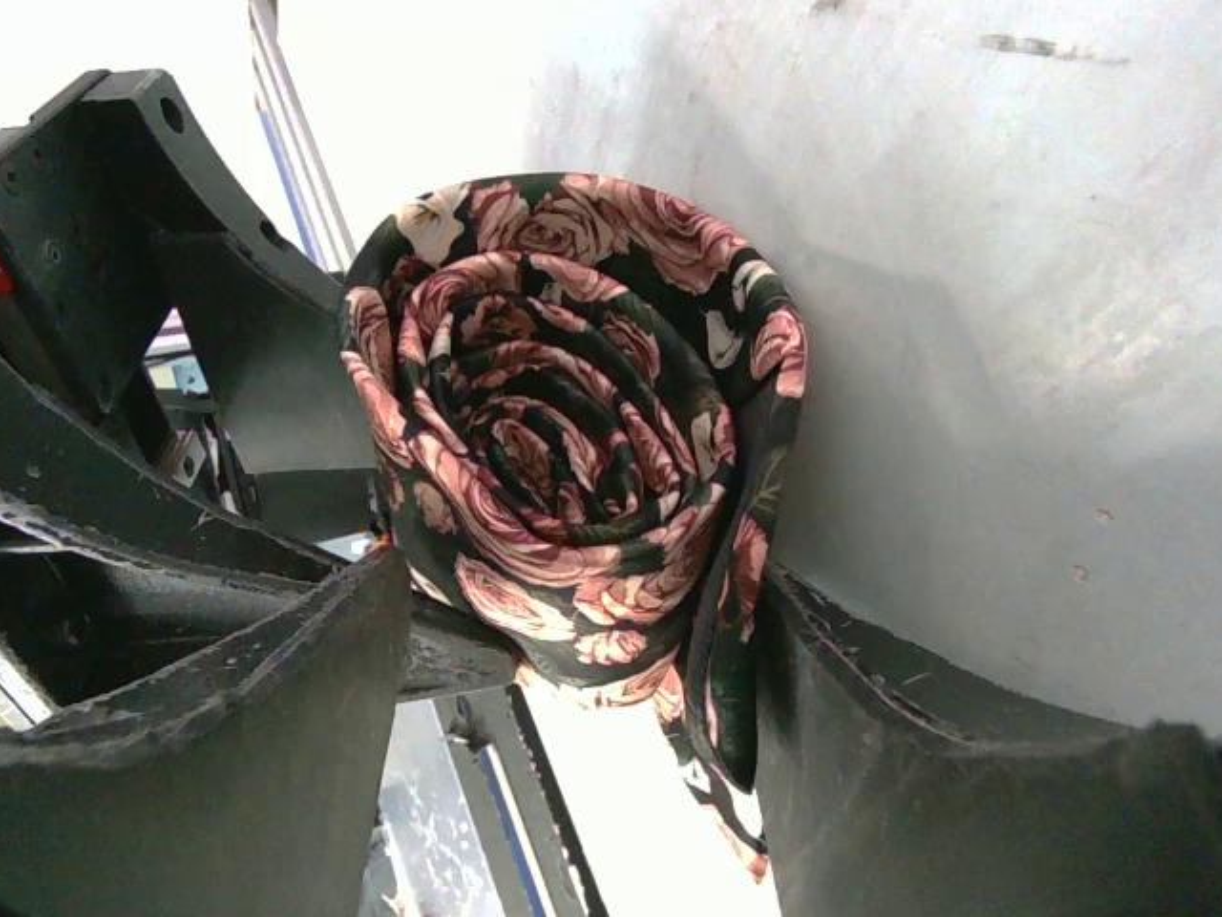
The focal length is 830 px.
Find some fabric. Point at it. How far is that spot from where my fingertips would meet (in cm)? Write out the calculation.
Where the fingertips would meet: pixel (560, 558), depth: about 14.9 cm
Fabric: pixel (571, 329), depth: about 14.6 cm
Forward = object depth - fingertip depth = 14.6 - 14.9 = -0.3 cm
Right of the fingertips: about 0.2 cm
Down from the fingertips: about -4.1 cm
Straight-line distance = sqrt(forward^2 + right^2 + down^2) = sqrt((-0.3)^2 + 0.2^2 + (-4.1)^2) = 4.1 cm
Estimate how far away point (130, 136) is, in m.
0.169
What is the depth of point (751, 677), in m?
0.122
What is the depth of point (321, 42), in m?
0.368
